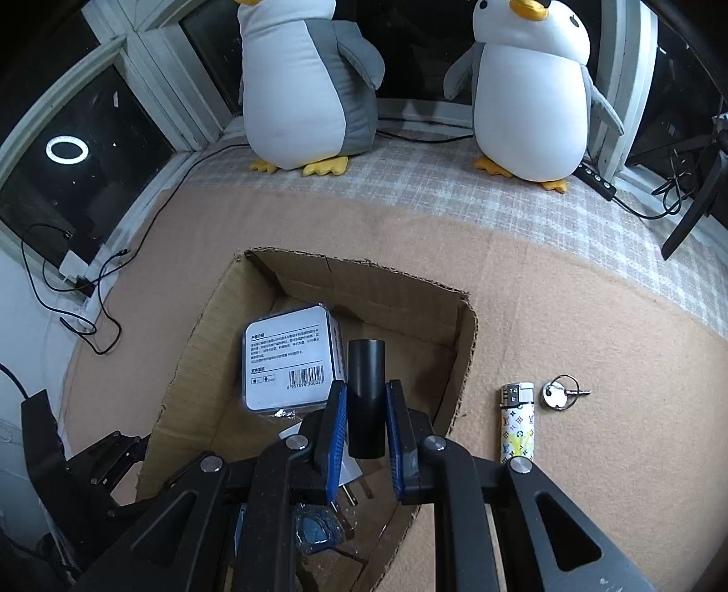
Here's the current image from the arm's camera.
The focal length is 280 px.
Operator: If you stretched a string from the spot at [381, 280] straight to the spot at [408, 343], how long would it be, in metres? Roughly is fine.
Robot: 0.05 m
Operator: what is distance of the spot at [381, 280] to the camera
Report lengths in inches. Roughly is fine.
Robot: 6 in
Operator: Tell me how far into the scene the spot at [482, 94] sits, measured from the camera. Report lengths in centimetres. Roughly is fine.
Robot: 18 cm
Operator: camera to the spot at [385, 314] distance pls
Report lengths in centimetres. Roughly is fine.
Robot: 19 cm
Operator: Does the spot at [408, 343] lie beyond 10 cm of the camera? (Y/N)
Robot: Y
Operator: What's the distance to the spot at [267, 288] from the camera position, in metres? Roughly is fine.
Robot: 0.22 m
